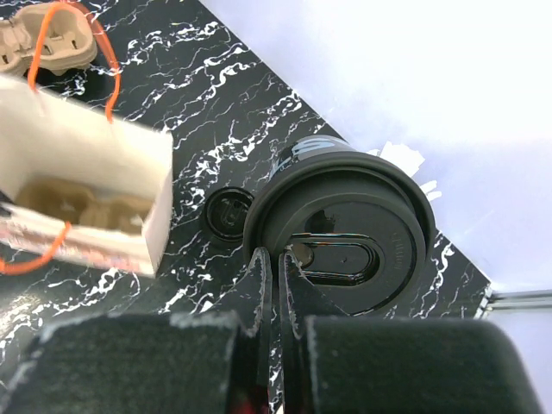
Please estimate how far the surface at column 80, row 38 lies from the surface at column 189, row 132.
About 23.9 cm, straight-line.
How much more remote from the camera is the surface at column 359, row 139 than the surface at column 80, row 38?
My estimate is 13.4 cm.
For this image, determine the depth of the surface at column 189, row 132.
64.1 cm or so.
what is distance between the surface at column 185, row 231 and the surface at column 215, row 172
That's roughly 12.5 cm.
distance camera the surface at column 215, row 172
63.2 cm, roughly.
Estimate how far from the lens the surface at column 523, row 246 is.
Around 62.2 cm.
